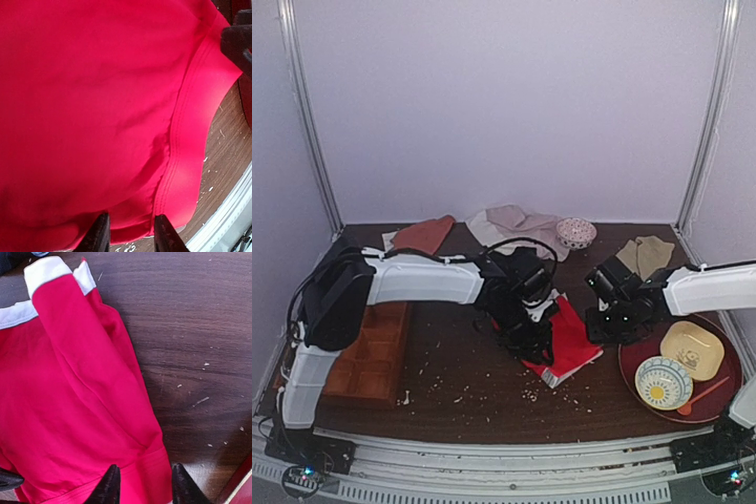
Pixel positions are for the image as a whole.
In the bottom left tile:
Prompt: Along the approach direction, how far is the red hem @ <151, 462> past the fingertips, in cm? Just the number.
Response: 1.3

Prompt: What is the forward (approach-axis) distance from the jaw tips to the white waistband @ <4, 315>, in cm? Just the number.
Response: 7.0

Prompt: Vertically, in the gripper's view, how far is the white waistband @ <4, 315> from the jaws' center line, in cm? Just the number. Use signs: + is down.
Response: -9.0

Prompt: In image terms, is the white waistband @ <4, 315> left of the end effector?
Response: yes

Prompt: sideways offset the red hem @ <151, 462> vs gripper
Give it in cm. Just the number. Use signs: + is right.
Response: 0.4

